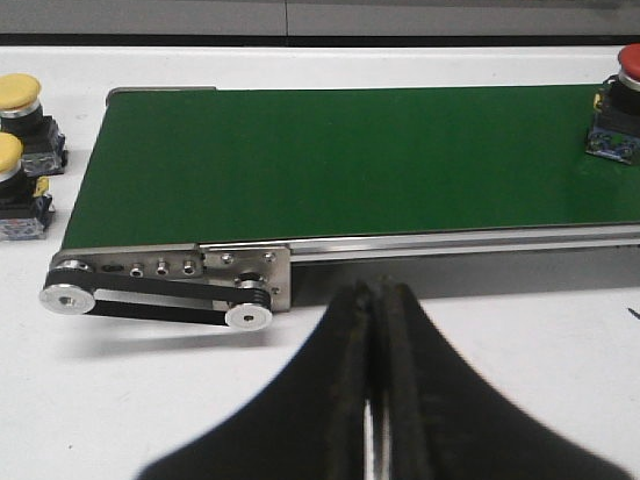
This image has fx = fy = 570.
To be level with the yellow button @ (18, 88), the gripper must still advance 12.6 inches.
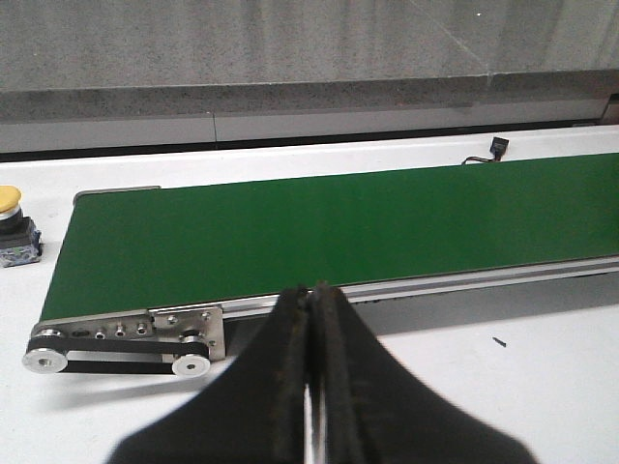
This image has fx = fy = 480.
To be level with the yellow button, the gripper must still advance 13.0 inches.
